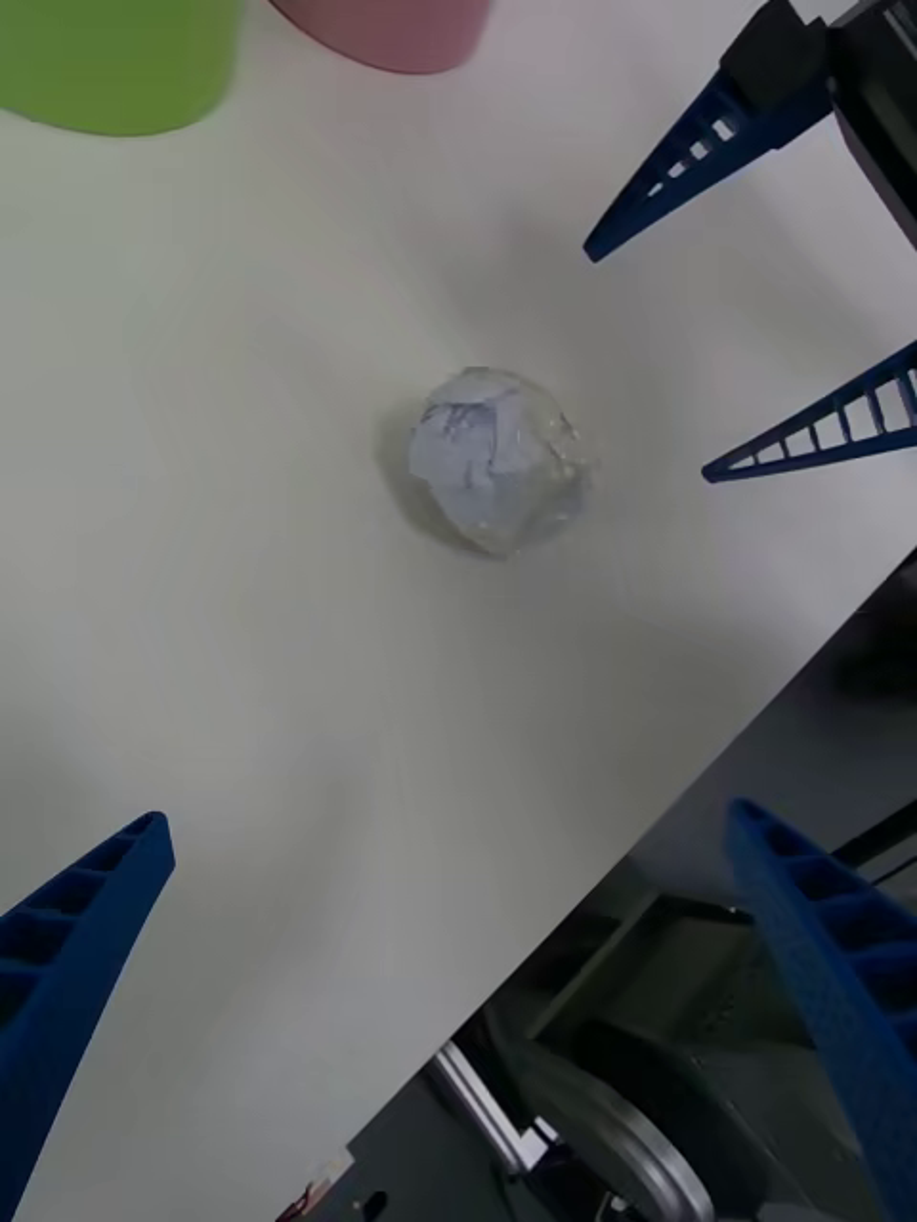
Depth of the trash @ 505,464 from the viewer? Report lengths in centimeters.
28.9
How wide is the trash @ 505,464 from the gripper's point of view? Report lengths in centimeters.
6.1
